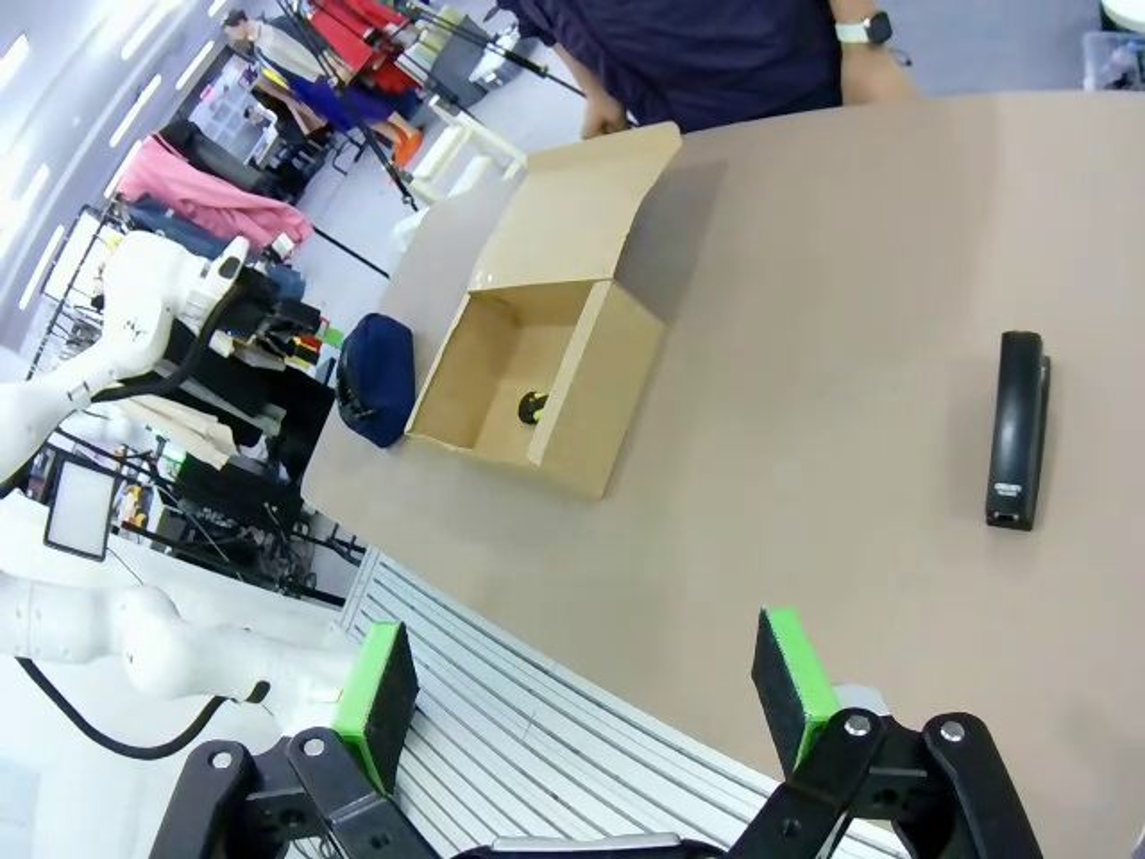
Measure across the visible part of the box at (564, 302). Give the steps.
Physical size ≈ 38.9 cm
Opposite edges: (503, 464), (629, 133)
Size in pixels = √((629 − 503)² + (464 − 133)²) = 354 px
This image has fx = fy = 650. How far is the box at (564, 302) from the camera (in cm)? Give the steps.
Distance from the camera = focal length × physical size ÷ size in pixels = 650 × 38.9 ÷ 354 = 71.4 cm
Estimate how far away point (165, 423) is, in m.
1.777
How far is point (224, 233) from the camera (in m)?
1.860
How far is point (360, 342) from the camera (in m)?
0.905
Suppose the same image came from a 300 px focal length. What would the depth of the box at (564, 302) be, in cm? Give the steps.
Distance from the camera = focal length × physical size ÷ size in pixels = 300 × 38.9 ÷ 354 = 33.0 cm
